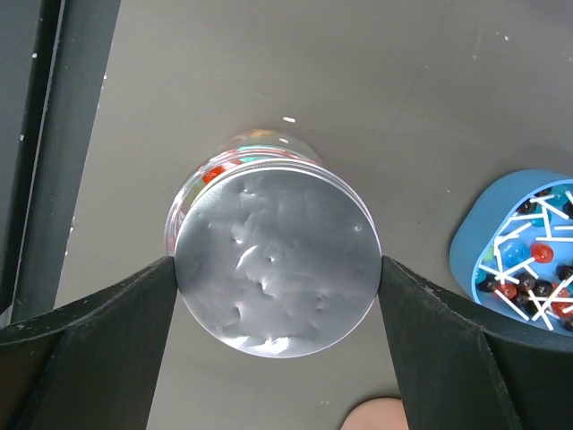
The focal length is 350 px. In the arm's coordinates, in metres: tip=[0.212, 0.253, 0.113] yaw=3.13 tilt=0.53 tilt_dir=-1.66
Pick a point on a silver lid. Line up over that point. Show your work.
Silver lid: at (279, 262)
Where the gripper would land: (277, 265)
Gap right in the image ≈ 0.001 m
Gap up in the image ≈ 0.004 m
Image right, in the arm's axes = (cos(yaw), sin(yaw)) = (cos(3.13), sin(3.13)) = (-1.000, 0.012)
Image up, in the arm's axes = (-sin(yaw), cos(yaw)) = (-0.012, -1.000)
Move = gap right · image right + gap up · image up = 0.001 · (-1.000, 0.012) + 0.004 · (-0.012, -1.000) = (-0.001, -0.004) m
Goal = tip + move = (0.212, 0.253) + (-0.001, -0.004) = (0.211, 0.249) m
Distance to move = √((-0.001)² + (-0.004)²) = 0.004 m
Lined up to begin with (within 0.02 m)? 0.004 < 0.02, so yes
